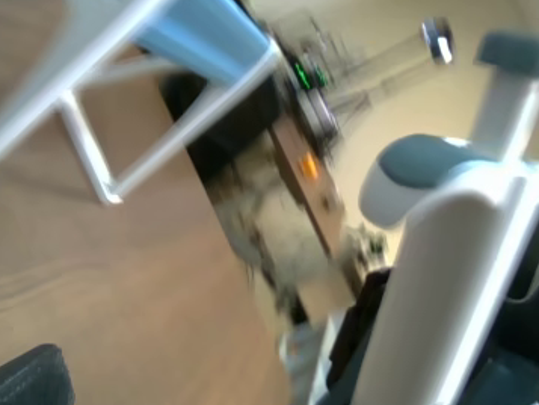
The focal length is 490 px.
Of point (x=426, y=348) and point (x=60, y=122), point (x=426, y=348) is higher.
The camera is 33.6 centimetres above the table.
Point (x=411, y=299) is 32.9 centimetres above the table.
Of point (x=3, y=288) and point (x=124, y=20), point (x=3, y=288) is lower.
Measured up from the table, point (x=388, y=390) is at 31.4 centimetres.
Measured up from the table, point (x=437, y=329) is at 33.2 centimetres.
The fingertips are 30.4 centimetres off the table.
